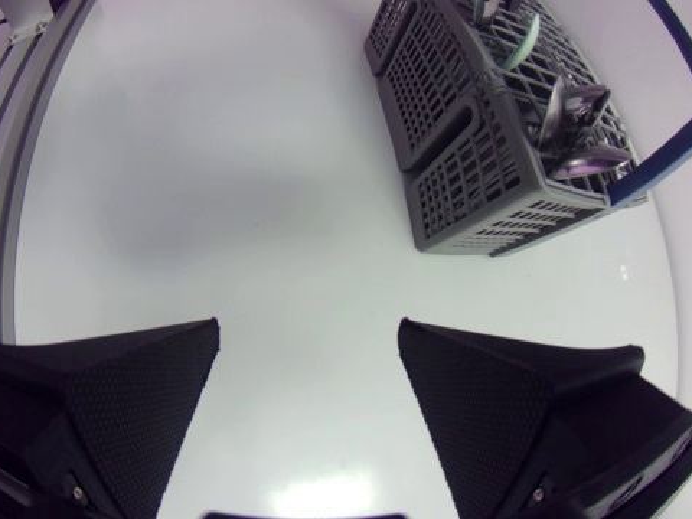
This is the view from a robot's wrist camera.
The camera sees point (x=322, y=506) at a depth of 16.8 cm.
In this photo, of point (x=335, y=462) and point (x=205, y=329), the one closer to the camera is point (x=205, y=329).
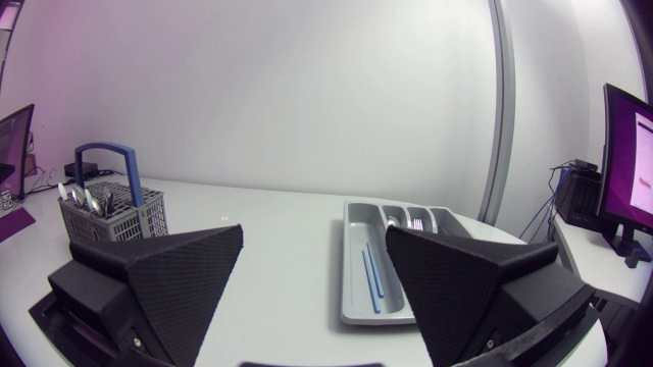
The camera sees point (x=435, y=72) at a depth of 71.9 cm.
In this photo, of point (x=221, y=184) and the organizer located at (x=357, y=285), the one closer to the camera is the organizer located at (x=357, y=285).
